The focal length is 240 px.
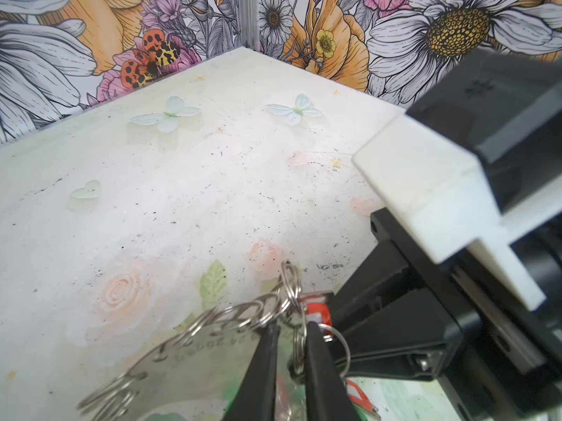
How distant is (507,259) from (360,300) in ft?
0.207

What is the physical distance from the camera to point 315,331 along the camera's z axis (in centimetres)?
8.7

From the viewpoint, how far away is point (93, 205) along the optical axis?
0.317 meters

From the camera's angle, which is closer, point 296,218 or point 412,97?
point 296,218

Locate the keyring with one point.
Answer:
(201, 356)

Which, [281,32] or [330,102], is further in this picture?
[281,32]

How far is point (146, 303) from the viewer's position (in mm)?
249

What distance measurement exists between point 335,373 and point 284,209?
262 mm

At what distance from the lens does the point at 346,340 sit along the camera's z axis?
0.375 feet

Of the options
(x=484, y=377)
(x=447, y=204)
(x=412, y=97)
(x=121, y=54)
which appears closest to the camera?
(x=447, y=204)

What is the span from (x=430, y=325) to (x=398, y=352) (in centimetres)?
1.8

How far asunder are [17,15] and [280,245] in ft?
1.598

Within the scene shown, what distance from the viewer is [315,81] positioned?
0.557 m

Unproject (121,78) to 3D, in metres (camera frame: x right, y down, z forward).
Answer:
(-0.327, -0.255, 0.494)

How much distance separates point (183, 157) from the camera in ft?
1.243

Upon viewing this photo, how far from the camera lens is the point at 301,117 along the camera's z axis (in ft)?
1.520

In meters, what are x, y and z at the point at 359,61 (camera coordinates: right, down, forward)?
(0.199, -0.354, 0.578)

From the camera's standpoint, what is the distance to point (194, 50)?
0.596 meters
